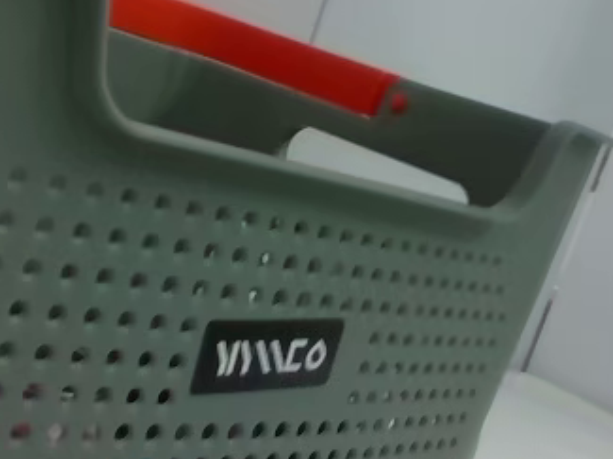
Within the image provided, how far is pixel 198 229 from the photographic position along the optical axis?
28.7 centimetres

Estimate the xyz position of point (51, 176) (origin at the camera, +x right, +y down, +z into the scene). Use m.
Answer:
(-0.056, -0.012, 0.252)

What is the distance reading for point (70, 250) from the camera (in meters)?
0.262

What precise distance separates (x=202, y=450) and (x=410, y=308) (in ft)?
0.290

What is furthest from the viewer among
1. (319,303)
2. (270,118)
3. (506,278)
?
(270,118)

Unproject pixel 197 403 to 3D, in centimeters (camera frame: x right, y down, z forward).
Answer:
(-2.9, 4.7, 30.8)

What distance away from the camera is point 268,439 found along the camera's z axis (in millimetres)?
336

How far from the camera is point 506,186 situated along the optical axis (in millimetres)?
482

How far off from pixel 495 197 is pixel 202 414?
215mm

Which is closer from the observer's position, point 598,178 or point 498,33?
point 498,33

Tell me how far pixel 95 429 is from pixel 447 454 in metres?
0.180

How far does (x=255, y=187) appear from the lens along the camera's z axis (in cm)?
29.4

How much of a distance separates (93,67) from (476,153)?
278 millimetres

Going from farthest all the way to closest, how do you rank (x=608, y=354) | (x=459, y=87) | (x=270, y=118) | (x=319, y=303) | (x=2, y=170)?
(x=608, y=354), (x=459, y=87), (x=270, y=118), (x=319, y=303), (x=2, y=170)

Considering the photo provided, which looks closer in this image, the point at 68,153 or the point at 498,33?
the point at 68,153

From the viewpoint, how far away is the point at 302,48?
0.560 m

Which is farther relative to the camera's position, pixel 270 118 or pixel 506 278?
pixel 270 118

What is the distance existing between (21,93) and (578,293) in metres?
0.780

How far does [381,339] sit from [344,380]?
0.062 ft

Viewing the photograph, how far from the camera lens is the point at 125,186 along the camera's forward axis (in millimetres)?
265

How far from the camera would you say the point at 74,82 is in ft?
0.800

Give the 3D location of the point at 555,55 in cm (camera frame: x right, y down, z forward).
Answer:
(18.0, -12.6, 84.6)

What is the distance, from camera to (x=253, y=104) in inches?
22.42
